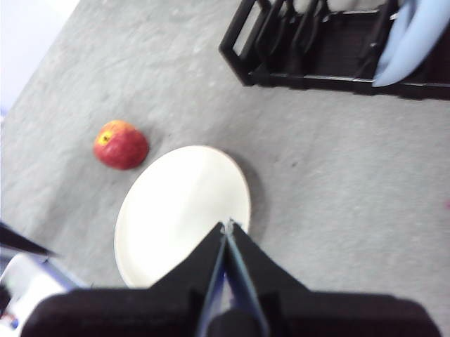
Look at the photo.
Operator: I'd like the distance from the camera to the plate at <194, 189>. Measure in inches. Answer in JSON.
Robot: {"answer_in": 17}
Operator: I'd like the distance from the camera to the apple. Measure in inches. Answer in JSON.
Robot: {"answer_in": 18}
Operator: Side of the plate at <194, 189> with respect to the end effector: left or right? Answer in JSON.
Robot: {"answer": "left"}
